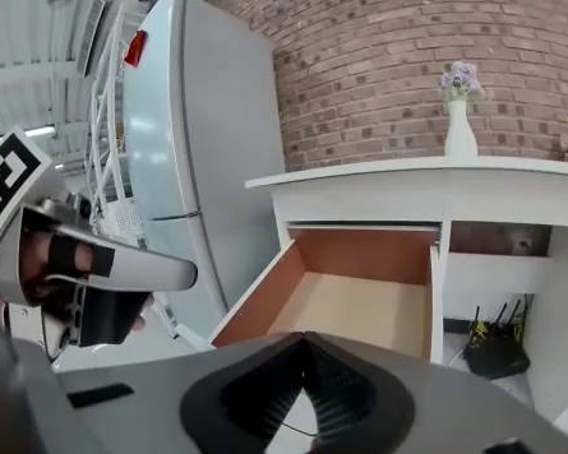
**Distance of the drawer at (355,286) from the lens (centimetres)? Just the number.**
37.7

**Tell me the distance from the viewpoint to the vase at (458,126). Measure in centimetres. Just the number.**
41.2

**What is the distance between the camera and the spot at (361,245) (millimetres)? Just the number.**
342

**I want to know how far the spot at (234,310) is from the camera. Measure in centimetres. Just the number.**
29.5

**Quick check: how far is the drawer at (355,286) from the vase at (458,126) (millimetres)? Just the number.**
570

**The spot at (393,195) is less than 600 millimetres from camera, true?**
Yes.

